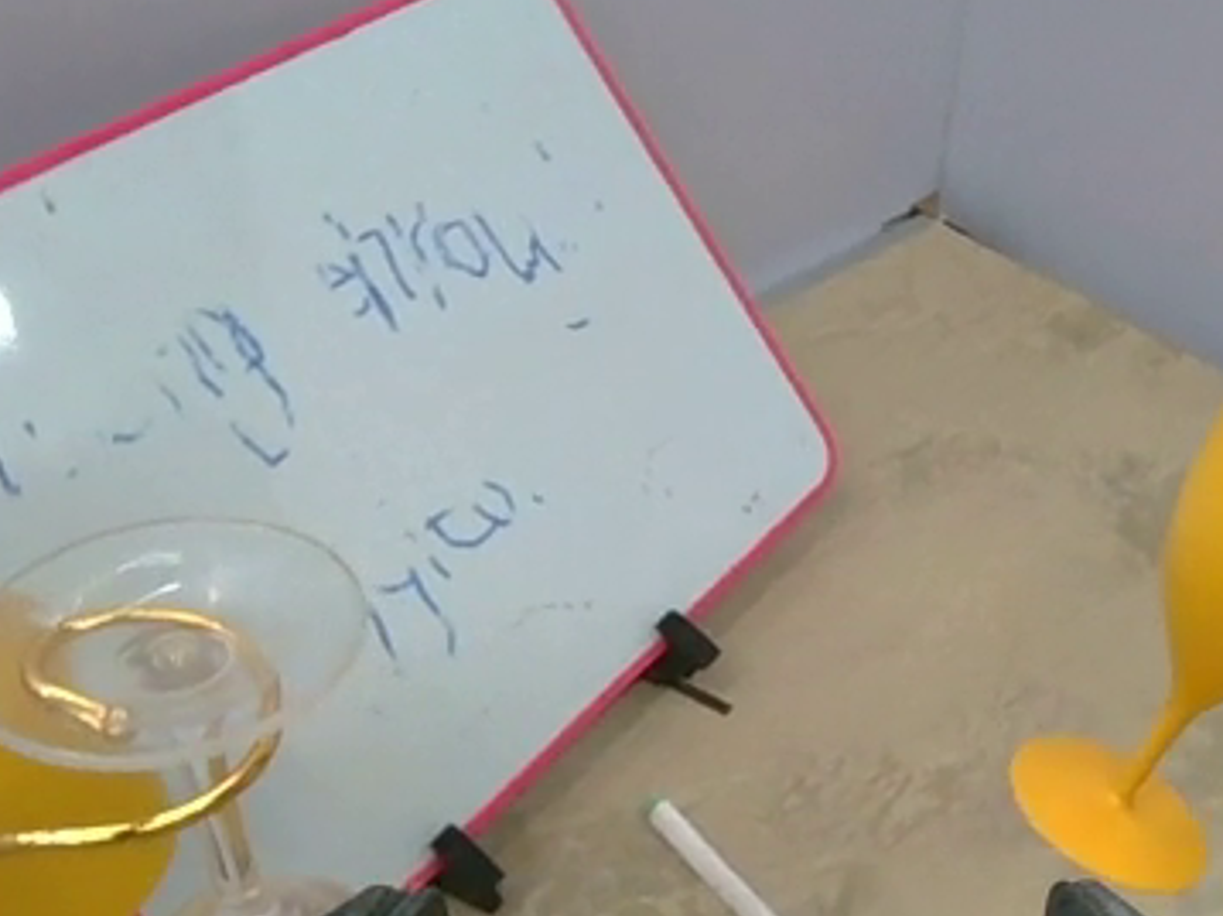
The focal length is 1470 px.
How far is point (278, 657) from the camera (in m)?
0.266
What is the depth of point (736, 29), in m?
0.830
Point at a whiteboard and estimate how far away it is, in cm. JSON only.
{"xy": [346, 312], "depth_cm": 59.8}
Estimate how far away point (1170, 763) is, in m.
0.694
